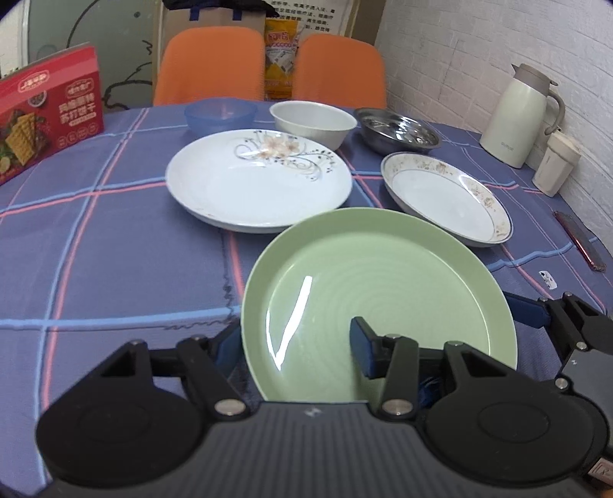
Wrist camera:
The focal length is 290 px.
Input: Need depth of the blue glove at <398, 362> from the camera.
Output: I don't see any blue glove in this image.
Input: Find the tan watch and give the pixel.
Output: I can't see the tan watch here.
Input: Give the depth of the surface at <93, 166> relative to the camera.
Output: Depth: 27.4 centimeters.
